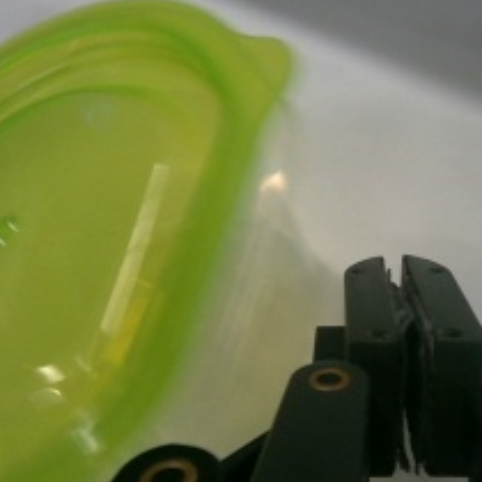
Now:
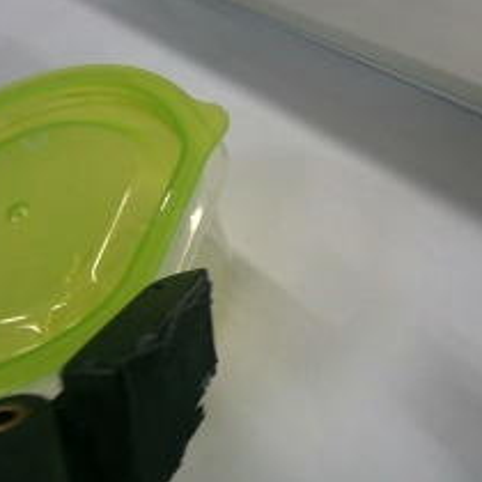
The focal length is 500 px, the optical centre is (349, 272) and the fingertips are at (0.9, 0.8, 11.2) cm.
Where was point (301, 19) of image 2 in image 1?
out of view
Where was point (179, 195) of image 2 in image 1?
[224, 180]
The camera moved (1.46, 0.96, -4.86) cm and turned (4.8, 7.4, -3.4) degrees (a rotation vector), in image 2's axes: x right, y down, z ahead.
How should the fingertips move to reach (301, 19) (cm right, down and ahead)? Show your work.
In image 1: out of view, so can't triangulate
Depth by eye ≈ 22.8 cm
Right of the camera = (x − centre x) × depth ÷ focal length = (301 − 349) × 22.8 ÷ 500 = -2.2 cm
Down from the camera = (y − centre y) × depth ÷ focal length = (19 − 272) × 22.8 ÷ 500 = -11.5 cm
From the fingertips = (right, down, depth) − fingertips = (-2.2, -11.5, 22.8) − (0.9, 0.8, 11.2) = (-3.1, -12.3, 11.6) cm
Is that point where the fingertips would close? no
